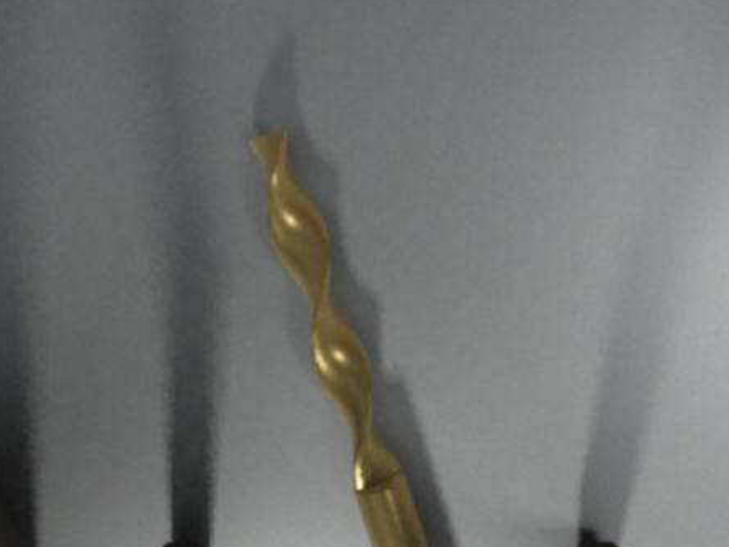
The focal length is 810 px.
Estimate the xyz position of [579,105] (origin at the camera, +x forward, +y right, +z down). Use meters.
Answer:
(0.131, 0.035, -0.027)

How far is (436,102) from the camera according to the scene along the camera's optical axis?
132 millimetres

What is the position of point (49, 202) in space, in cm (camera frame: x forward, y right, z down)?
(13.6, -5.2, -1.2)

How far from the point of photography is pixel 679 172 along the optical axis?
132 mm

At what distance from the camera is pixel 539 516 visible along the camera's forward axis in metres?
0.141

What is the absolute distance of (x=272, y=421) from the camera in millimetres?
140

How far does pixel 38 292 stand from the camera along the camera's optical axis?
13.8cm

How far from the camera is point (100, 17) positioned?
0.433 ft

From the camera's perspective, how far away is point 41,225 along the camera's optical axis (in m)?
0.137

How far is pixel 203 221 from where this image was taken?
136 mm

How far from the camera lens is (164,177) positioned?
13.5cm

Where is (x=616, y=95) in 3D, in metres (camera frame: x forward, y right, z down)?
(0.131, 0.041, -0.029)
